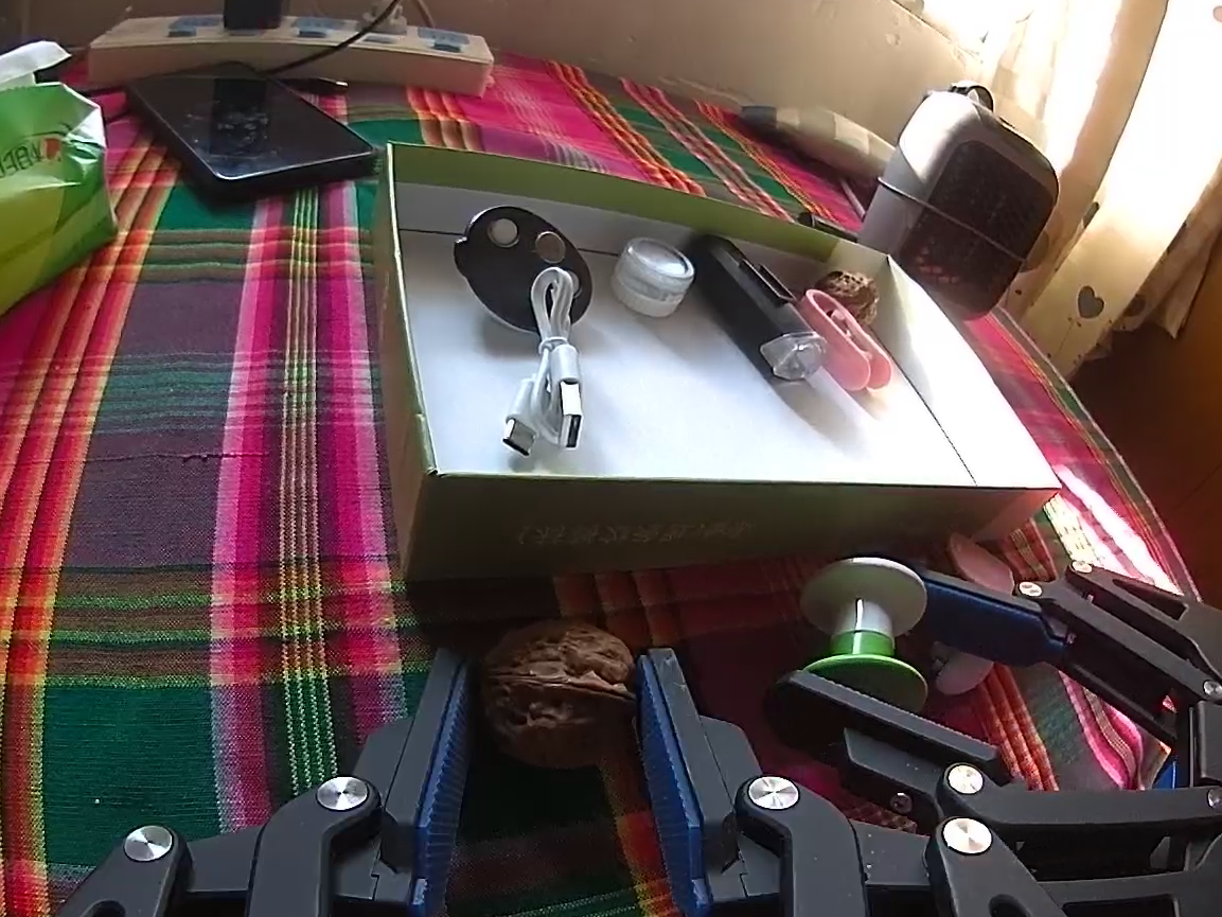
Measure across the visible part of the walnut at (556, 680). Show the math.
Actual span ≈ 2.8 cm
Endpoints: (556, 619), (556, 769)
Span in pixels = 769 - 619 = 150 px
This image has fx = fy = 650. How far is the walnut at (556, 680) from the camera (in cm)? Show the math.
Distance = focal length · actual span / span in pixels = 650 · 2.8 / 150 = 12.1 cm
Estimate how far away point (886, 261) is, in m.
0.278
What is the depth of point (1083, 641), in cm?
12.5
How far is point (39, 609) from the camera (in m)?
0.106
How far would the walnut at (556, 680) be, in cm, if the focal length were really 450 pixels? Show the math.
Distance = focal length · actual span / span in pixels = 450 · 2.8 / 150 = 8.4 cm
